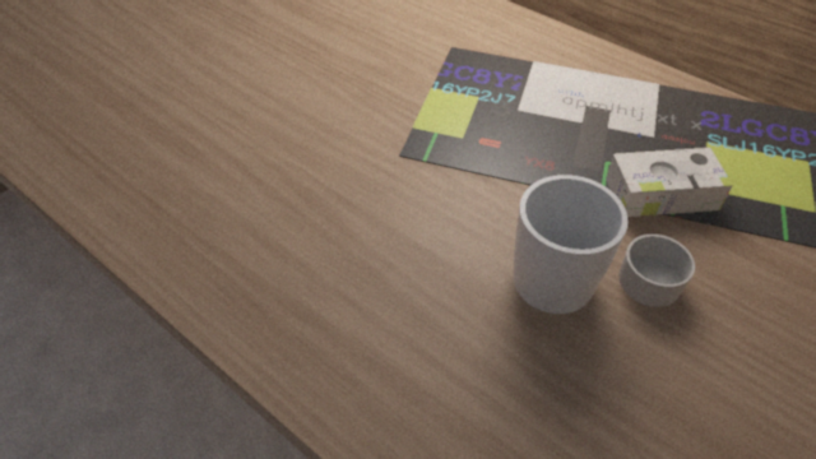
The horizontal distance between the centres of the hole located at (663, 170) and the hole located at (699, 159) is 4.5 centimeters.
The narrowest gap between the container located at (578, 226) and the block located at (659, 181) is 7.2 centimeters.
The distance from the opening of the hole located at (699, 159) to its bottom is 1.1 centimeters.
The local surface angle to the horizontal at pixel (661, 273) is 0°.
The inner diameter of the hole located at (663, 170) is 2.8 centimeters.
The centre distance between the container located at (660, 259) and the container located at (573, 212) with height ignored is 9.2 centimeters.
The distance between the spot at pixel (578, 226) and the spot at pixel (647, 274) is 8.3 centimeters.
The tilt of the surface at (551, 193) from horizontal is 89°.
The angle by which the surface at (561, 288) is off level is 86°.
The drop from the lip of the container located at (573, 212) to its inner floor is 9.4 centimeters.
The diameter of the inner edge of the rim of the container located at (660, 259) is 5.6 centimeters.
